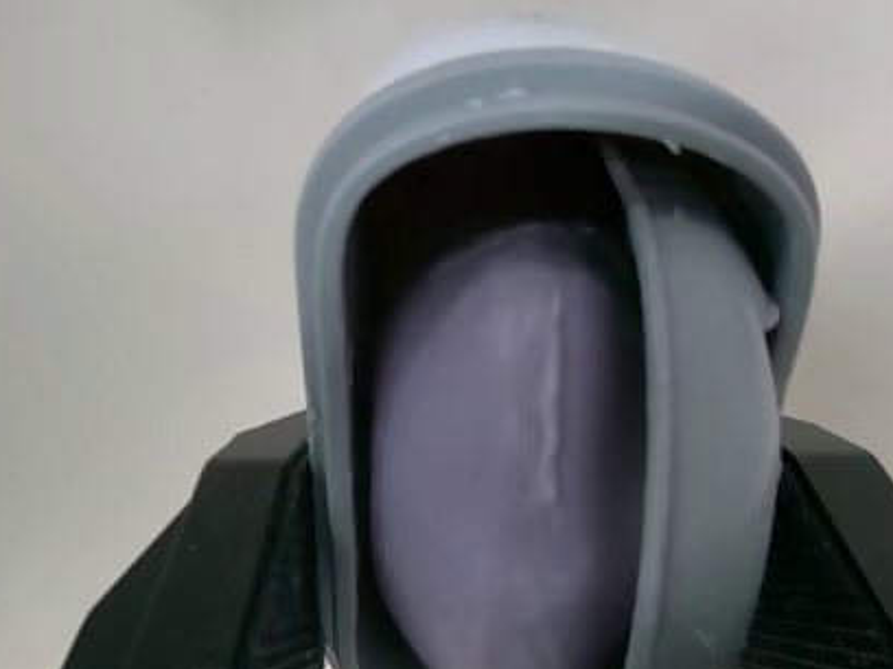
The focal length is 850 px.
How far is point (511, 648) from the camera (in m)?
0.063
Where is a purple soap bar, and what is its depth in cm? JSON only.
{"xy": [508, 438], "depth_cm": 6.0}
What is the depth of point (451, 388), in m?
0.062
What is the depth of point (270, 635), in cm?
6.1
